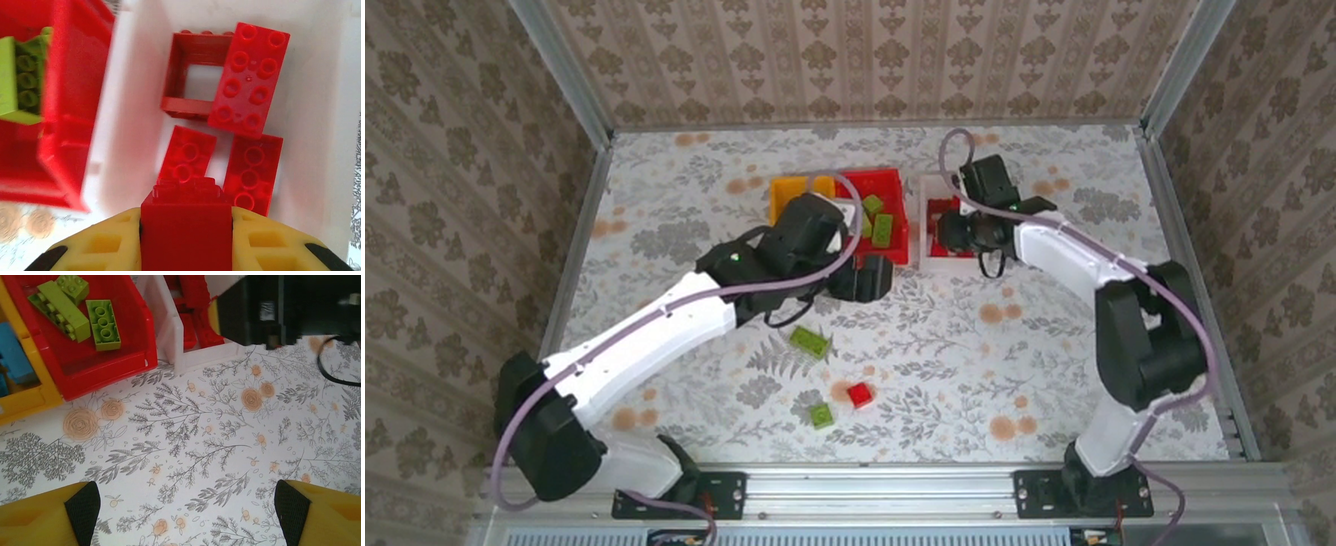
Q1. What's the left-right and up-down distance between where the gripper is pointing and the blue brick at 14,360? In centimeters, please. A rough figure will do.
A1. left 18 centimeters, up 2 centimeters

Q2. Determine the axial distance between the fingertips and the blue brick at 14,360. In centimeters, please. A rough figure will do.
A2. 16 centimeters

